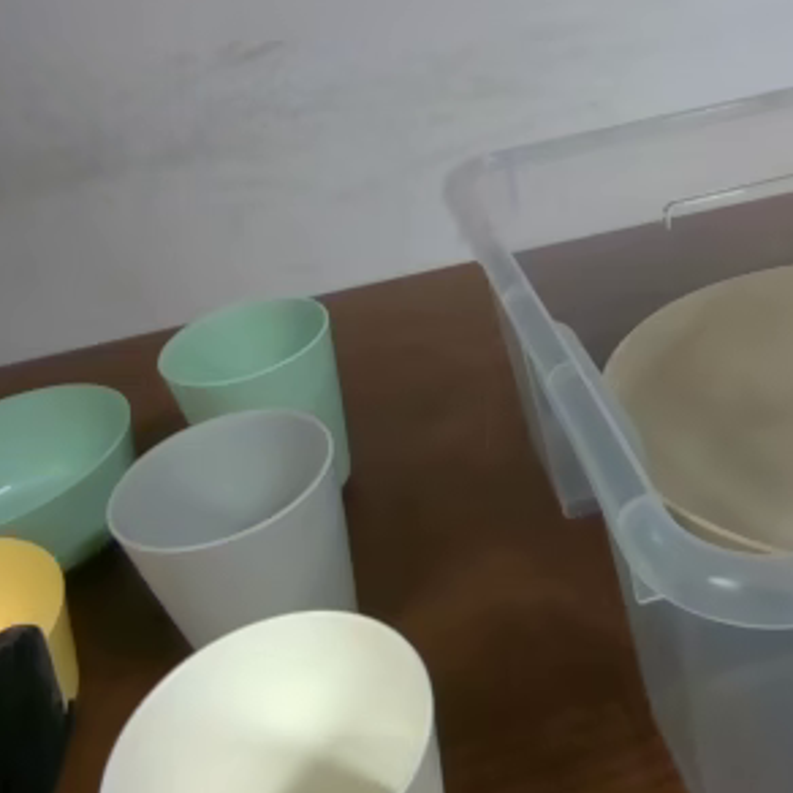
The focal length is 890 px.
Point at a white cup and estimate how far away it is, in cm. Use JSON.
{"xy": [226, 506], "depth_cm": 33.2}
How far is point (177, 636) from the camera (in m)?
0.359
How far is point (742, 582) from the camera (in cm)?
15.5
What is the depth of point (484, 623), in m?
0.337
